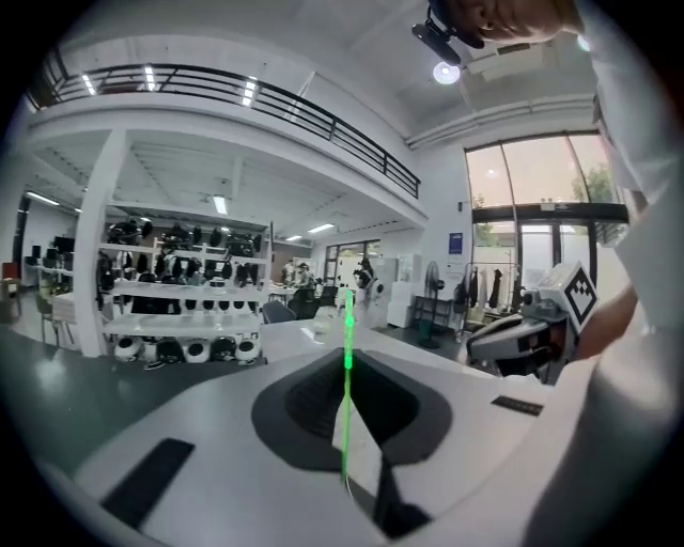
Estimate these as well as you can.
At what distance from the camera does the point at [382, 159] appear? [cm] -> 282.0 centimetres.
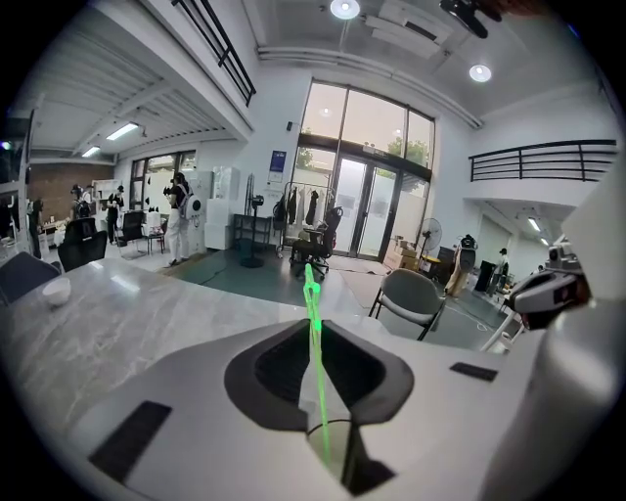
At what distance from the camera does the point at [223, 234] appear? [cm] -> 256.8 centimetres.
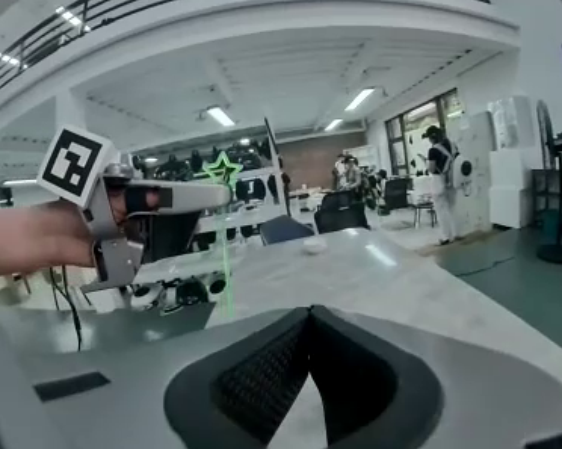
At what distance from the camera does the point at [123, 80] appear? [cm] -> 228.1 centimetres.
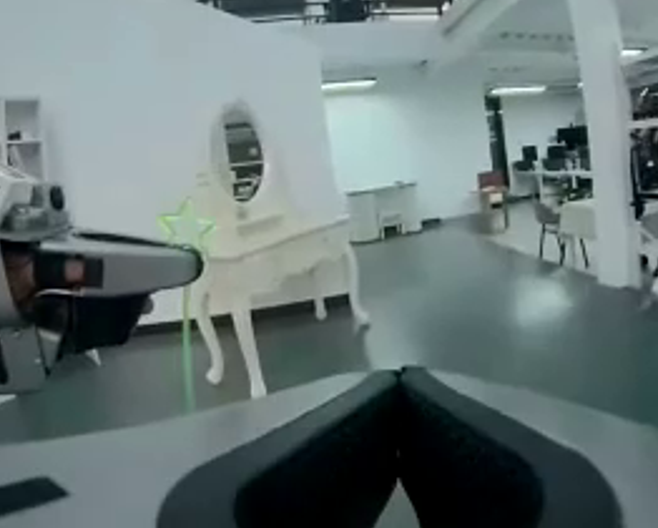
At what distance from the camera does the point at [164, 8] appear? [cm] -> 240.4 centimetres.
